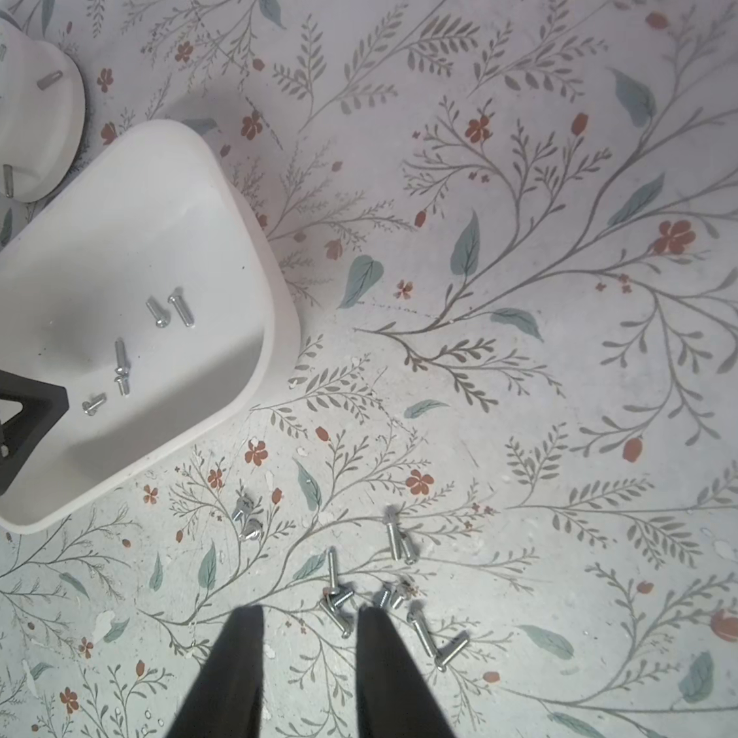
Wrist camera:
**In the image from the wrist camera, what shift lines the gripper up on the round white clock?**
21.2 cm left, 11.6 cm up

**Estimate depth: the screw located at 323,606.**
26.8 cm

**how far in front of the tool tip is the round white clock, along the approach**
28.8 cm

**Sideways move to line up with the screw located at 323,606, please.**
0.8 cm right

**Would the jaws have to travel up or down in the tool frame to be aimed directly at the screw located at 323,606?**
down

